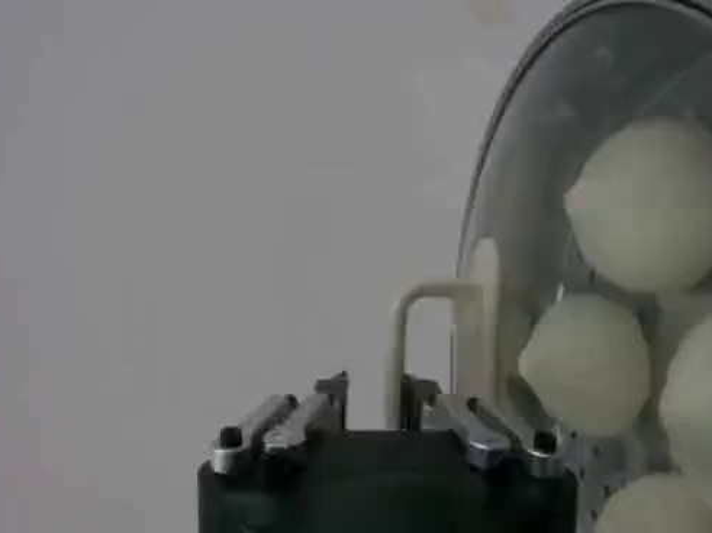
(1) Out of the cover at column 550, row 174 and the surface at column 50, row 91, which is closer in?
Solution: When the cover at column 550, row 174 and the surface at column 50, row 91 are compared by distance to the camera, the closer is the cover at column 550, row 174.
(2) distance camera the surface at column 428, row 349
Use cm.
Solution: In this image, the depth of the surface at column 428, row 349 is roughly 51.2cm.
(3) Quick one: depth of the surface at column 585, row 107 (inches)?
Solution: The surface at column 585, row 107 is at a depth of 9.0in.
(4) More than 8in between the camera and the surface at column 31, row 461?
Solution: yes
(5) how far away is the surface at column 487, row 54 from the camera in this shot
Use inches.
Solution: The range from the camera to the surface at column 487, row 54 is 20.3in.
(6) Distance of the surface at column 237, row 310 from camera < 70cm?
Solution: yes
